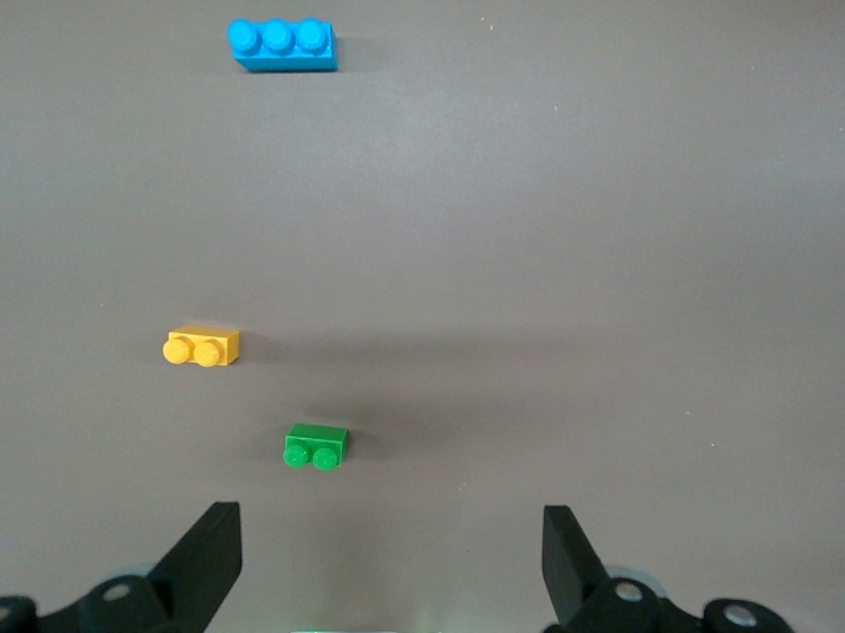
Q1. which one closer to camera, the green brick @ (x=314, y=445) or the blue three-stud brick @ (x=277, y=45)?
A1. The blue three-stud brick

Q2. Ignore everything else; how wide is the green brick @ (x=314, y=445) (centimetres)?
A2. 4.3 cm

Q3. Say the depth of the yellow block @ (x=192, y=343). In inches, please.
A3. 21.1 in

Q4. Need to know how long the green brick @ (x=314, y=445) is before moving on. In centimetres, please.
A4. 6.6 cm

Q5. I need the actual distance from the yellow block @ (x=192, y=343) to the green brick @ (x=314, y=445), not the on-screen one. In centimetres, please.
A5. 17.0 cm

